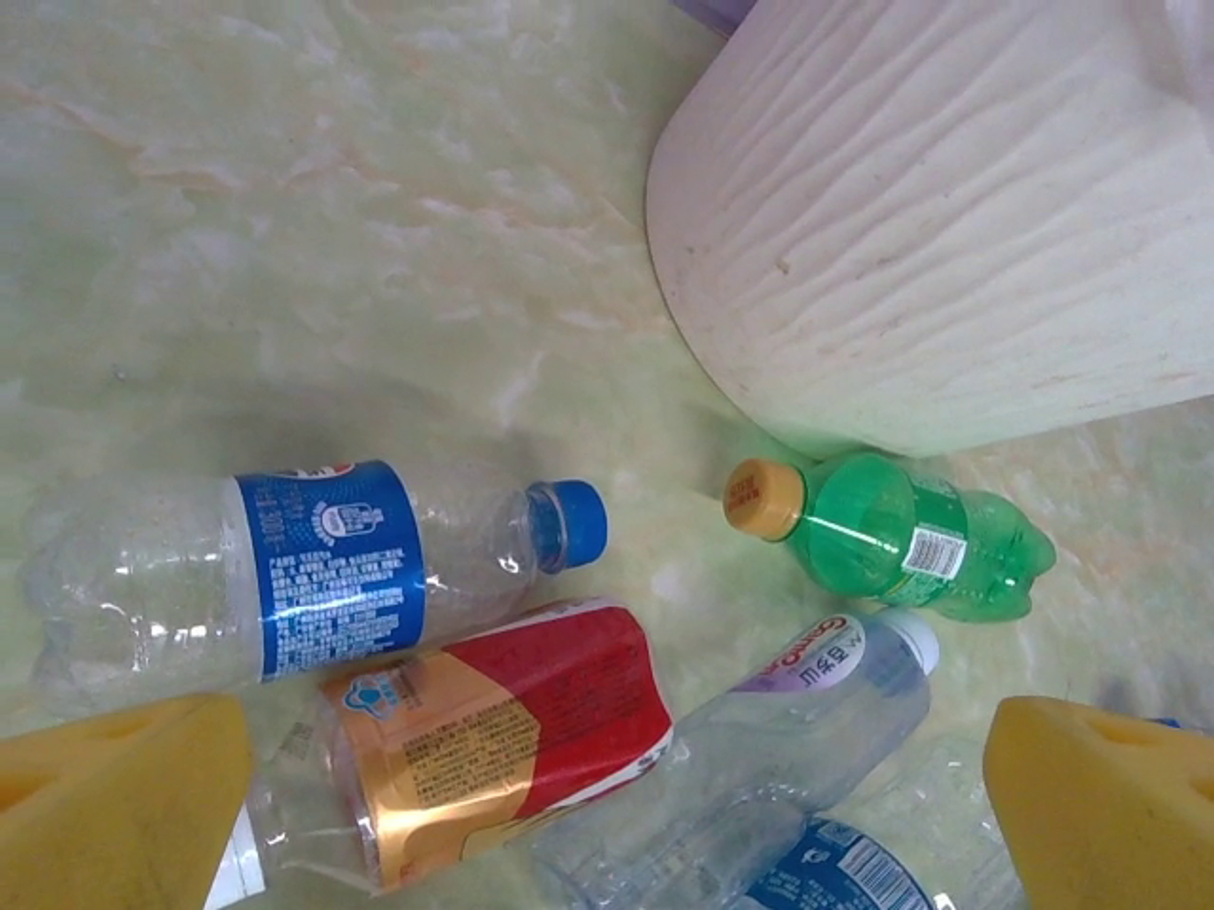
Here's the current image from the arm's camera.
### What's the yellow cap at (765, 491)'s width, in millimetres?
I'd say 30 mm.

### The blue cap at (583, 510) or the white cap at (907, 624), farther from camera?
I'd go with the white cap.

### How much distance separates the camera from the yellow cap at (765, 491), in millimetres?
Around 282 mm.

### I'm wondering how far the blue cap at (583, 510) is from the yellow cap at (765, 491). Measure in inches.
It's about 3.0 in.

